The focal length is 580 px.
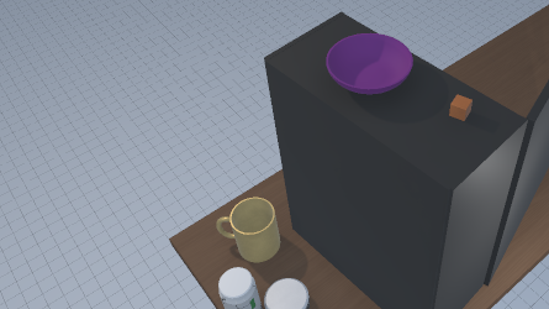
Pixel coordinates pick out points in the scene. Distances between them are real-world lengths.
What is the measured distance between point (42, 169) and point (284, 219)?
57.41 inches

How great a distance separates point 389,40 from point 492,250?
447 millimetres

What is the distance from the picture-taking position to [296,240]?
4.106ft

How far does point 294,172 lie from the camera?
1.083 metres

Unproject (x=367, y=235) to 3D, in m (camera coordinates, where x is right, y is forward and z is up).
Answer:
(0.159, 0.984, -0.138)

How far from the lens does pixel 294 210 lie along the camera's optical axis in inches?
47.21

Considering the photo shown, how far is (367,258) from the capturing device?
1.042 meters

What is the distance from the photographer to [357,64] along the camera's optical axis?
0.879 metres

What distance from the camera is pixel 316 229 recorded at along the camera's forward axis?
115.9cm

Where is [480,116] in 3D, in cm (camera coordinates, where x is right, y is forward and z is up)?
(29.2, 78.2, 5.2)

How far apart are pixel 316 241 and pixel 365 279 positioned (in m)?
0.142

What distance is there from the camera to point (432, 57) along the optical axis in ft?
8.536

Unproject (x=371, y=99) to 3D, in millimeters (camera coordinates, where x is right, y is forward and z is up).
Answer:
(143, 831, 80)

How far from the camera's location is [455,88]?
82.5 centimetres

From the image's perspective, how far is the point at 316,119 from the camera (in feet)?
2.918

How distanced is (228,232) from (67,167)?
1.369m
